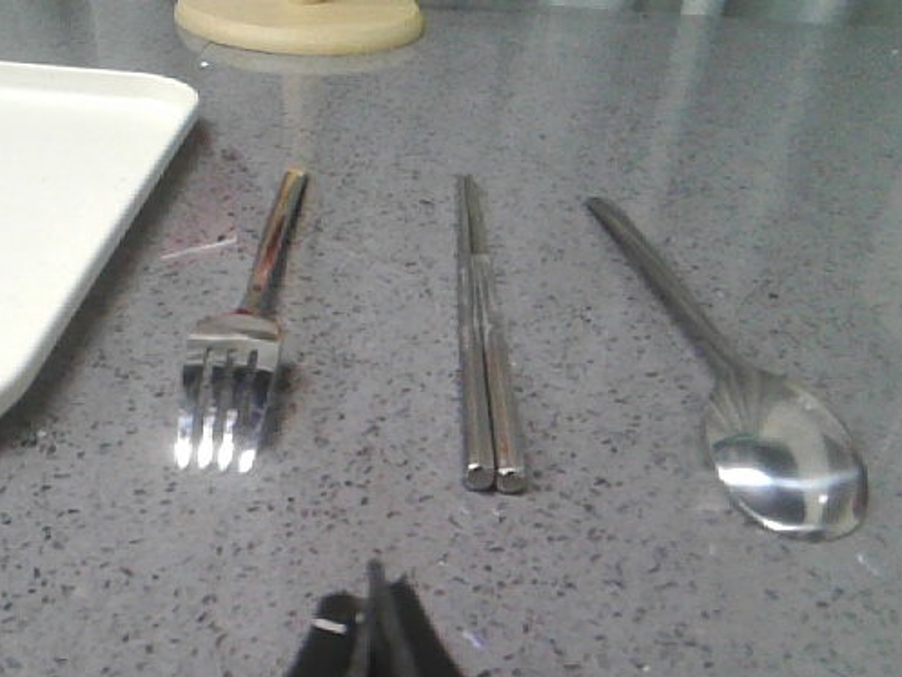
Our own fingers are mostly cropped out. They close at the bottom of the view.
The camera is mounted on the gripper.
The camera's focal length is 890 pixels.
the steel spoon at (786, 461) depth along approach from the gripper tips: 10cm.
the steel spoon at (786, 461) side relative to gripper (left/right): Right.
